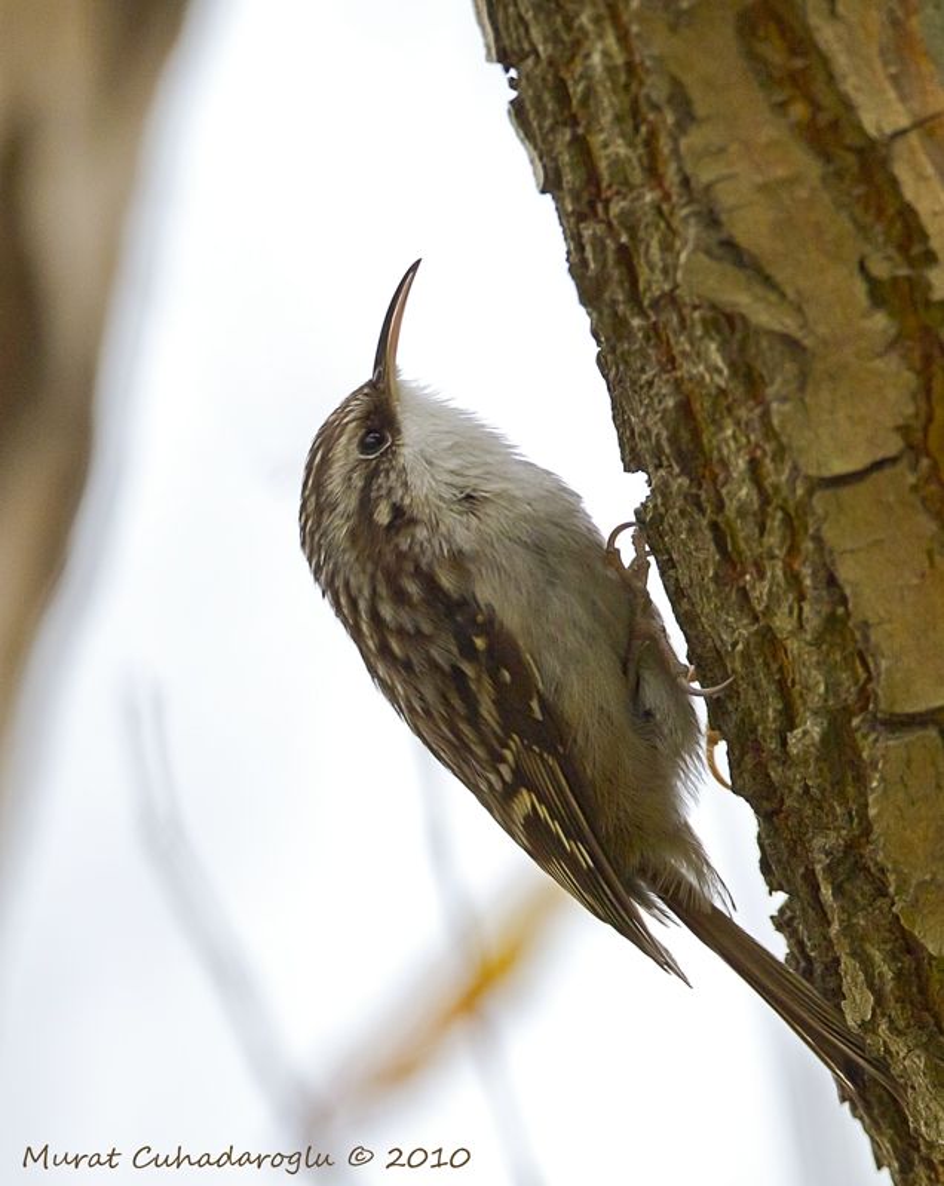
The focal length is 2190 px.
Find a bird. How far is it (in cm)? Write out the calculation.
Location: (530, 670)
Edges: (346, 403), (851, 1097)
Apparent size = √((851 - 346)² + (1097 - 403)²) = 858 px
True size ≈ 11.0 cm
Depth = focal length × true size / apparent size = 2190 × 11.0 / 858 = 28.1 cm
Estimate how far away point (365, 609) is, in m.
0.29
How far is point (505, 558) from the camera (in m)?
0.28
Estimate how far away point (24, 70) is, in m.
0.23
